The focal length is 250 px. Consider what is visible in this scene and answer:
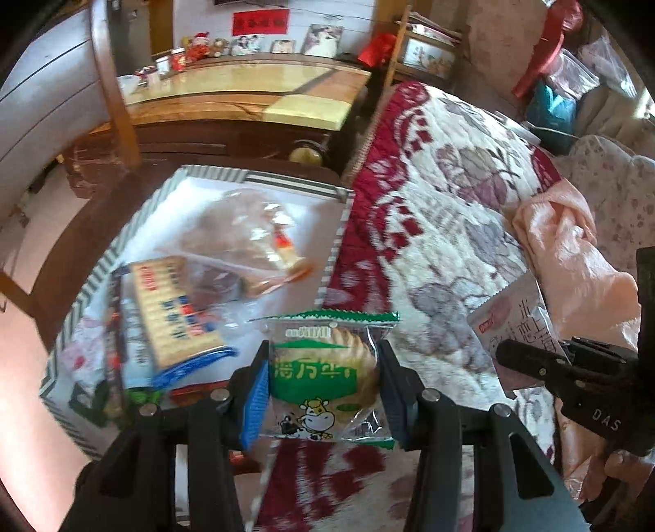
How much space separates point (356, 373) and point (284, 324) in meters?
0.04

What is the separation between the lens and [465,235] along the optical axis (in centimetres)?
31.5

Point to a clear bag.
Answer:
(254, 236)

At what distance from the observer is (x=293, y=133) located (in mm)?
489

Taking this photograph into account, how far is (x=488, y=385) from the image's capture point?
20.2cm

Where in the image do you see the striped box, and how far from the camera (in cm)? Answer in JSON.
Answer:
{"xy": [229, 174], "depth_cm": 26.7}

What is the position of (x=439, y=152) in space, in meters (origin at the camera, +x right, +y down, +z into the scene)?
(0.215, -0.242, 0.389)

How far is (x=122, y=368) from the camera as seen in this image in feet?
0.42

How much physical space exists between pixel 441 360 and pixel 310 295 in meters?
0.14

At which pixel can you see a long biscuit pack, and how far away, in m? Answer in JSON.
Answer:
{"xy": [175, 311], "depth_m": 0.171}

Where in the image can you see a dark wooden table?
(82, 245)

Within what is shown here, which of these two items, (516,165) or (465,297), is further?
(516,165)

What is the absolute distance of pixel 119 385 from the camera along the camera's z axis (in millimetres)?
121

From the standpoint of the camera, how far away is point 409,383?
83mm

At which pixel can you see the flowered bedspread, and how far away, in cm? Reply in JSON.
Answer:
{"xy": [450, 196], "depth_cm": 38.1}

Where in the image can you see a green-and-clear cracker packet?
(323,368)

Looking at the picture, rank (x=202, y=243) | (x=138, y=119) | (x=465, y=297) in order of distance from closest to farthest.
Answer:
(x=202, y=243) → (x=465, y=297) → (x=138, y=119)

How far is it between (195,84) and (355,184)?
2.606 feet

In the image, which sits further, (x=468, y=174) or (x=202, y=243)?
(x=468, y=174)

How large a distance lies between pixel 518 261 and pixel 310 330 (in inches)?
15.73

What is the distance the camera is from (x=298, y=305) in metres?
0.21

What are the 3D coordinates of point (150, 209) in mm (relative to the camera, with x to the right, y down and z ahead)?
(-202, -85, 232)

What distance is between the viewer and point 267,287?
0.679ft
